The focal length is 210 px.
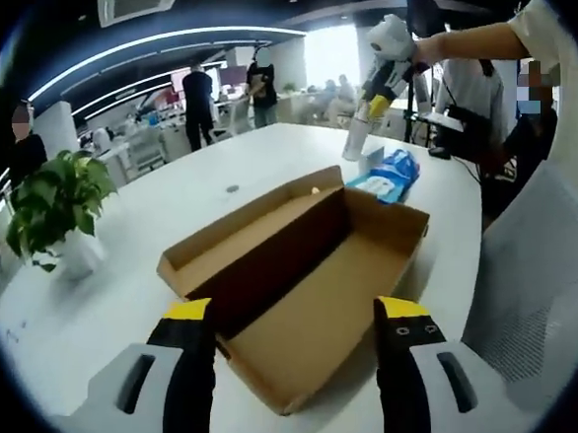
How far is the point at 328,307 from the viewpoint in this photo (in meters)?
0.25

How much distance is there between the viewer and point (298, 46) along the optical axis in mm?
4271

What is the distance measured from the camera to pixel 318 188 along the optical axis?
15.47 inches

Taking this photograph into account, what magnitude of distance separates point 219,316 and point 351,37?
18.176ft

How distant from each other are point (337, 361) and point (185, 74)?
3447 mm

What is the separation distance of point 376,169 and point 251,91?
2.42 meters

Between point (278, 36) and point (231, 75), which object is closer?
point (231, 75)

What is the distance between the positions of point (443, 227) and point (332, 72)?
522.9cm

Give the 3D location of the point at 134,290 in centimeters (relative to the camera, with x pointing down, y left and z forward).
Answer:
(14.2, 29.2, 29.5)

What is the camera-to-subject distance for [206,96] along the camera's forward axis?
2.26 m

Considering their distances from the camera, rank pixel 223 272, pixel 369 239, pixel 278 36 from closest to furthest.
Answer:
pixel 223 272 → pixel 369 239 → pixel 278 36

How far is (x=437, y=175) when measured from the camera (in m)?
0.52

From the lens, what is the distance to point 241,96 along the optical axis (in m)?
2.26

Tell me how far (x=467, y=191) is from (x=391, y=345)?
59.2 centimetres

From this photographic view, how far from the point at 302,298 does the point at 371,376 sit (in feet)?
0.47

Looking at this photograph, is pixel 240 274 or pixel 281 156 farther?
pixel 281 156

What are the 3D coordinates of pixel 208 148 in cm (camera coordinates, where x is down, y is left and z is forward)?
(-34.8, 41.9, 98.3)

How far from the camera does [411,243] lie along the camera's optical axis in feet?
0.93

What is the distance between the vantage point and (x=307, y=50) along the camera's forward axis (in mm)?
4253

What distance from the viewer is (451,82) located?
81.1cm

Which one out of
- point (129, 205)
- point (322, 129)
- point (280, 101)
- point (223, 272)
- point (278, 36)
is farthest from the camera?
point (278, 36)

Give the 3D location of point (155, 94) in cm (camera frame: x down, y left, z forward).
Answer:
(-348.2, 393.1, 433.5)

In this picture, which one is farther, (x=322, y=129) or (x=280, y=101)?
(x=280, y=101)
